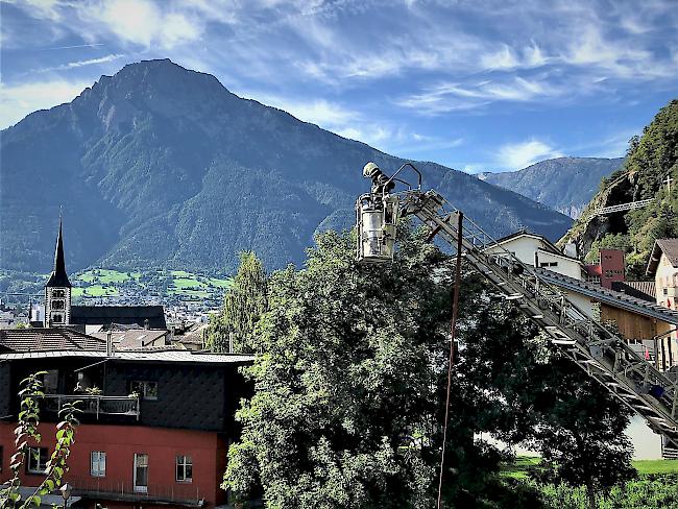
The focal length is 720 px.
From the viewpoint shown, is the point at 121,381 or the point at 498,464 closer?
the point at 498,464

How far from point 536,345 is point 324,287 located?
6.95 m

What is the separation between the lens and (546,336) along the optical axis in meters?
20.9

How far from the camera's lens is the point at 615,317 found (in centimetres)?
4069

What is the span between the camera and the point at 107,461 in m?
29.1

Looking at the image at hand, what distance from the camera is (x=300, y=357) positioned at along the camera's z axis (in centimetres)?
2341

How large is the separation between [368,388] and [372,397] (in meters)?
0.74

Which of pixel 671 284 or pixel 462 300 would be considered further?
pixel 671 284

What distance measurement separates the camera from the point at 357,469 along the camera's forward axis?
20812 millimetres

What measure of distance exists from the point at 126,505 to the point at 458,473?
43.9ft

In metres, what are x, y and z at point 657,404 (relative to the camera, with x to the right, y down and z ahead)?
(7.76, 3.65, 17.59)

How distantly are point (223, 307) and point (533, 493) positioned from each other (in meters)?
51.8

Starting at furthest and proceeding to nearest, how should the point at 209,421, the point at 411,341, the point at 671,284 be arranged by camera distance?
the point at 671,284 > the point at 209,421 > the point at 411,341

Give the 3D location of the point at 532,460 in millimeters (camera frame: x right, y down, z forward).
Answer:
(9233, 9830, 34469)

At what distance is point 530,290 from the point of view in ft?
61.4

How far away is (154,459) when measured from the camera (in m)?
28.6

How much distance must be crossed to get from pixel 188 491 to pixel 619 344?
1749cm

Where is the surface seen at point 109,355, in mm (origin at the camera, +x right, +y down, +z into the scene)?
(-9995, 4374, 31391)

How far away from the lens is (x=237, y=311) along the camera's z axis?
72.4 metres

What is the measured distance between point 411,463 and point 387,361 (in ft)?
10.8

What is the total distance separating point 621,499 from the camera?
27.6 meters

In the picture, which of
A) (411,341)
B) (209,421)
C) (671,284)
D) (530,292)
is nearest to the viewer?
(530,292)
